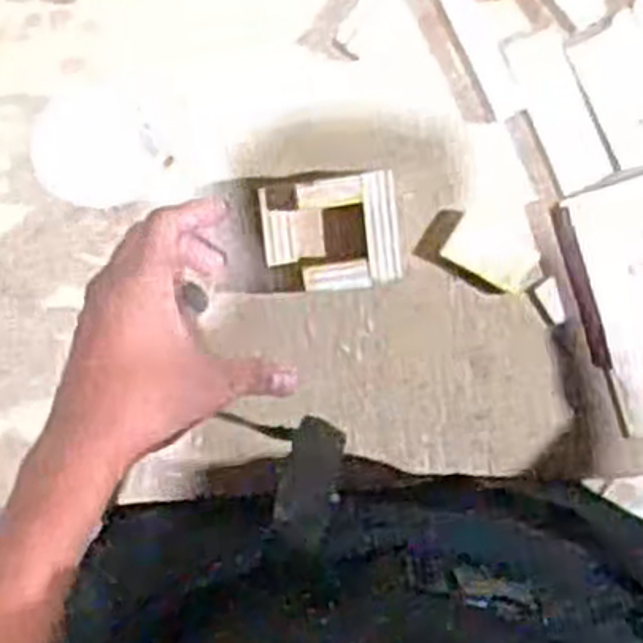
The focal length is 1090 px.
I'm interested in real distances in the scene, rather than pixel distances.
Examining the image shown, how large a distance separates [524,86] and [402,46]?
2.93 inches

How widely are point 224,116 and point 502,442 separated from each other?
260mm

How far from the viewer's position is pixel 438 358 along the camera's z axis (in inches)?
26.67

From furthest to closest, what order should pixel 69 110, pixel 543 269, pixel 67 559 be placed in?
1. pixel 543 269
2. pixel 69 110
3. pixel 67 559

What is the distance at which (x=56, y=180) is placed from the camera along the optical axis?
61.5cm

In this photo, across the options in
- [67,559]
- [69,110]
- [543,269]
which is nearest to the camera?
[67,559]

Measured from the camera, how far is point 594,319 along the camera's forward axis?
660 mm

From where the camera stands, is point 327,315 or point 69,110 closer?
point 69,110

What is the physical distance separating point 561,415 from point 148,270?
0.900ft

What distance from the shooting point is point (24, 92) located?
0.647 m

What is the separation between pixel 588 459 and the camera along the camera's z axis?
0.674 meters

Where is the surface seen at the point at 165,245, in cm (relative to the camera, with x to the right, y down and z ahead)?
(-8.2, -4.0, 56.8)

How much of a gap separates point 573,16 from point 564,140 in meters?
0.069

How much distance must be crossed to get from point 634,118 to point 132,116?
286 mm

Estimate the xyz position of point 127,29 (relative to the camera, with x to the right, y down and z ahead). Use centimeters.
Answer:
(-11.4, -17.2, 64.2)

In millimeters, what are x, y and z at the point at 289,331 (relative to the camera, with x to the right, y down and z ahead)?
(-20, 6, 668)

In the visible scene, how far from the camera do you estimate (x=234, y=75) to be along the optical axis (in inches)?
25.57

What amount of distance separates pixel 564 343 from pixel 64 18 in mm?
355

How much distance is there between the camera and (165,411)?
21.24 inches

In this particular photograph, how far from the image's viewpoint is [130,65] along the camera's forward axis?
646 millimetres

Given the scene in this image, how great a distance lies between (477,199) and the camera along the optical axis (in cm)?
66.2

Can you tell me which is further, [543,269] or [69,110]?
[543,269]
